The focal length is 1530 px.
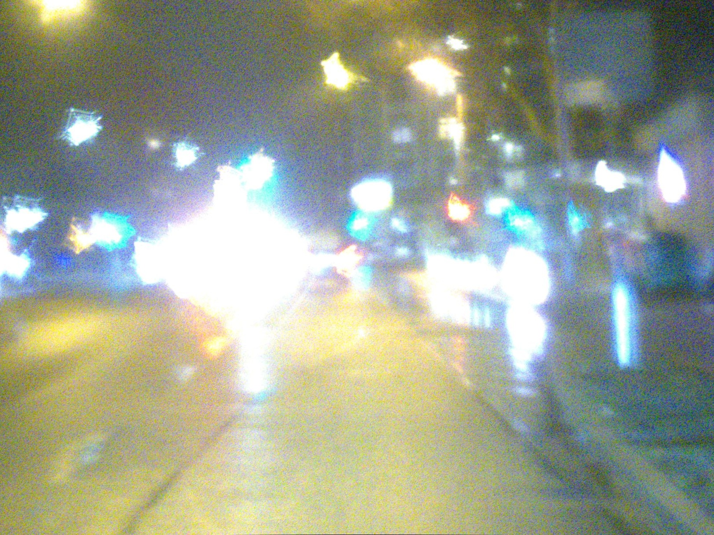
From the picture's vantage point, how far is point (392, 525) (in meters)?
8.07

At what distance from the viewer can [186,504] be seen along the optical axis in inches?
346

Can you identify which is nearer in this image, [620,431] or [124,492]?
[124,492]

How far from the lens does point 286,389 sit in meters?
15.8

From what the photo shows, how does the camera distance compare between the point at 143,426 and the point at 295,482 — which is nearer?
the point at 295,482

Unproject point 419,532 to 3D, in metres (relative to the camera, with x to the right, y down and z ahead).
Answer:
(0.32, 1.37, 7.97)

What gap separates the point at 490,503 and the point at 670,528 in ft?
4.05

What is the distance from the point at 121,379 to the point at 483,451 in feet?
22.0

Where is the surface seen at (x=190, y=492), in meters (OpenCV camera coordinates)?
(-1.01, 1.36, 9.30)

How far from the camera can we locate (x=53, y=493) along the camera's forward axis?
9119 mm

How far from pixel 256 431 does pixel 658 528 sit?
4379 mm

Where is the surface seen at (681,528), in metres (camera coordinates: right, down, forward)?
(1.66, 1.33, 7.82)

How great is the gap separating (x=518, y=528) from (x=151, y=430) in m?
4.82

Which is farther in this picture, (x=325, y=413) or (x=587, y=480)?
(x=325, y=413)

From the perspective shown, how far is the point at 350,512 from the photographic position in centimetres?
851

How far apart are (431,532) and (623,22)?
32.6ft

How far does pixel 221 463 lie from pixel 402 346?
11221 mm

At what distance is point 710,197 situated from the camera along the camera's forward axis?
35.0 m

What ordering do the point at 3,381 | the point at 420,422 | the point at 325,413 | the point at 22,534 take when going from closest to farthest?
the point at 22,534 < the point at 420,422 < the point at 325,413 < the point at 3,381

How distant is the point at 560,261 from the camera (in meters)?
33.2

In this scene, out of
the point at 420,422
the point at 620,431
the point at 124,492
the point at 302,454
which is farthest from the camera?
the point at 420,422

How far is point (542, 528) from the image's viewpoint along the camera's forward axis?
26.5ft

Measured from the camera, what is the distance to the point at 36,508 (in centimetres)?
860
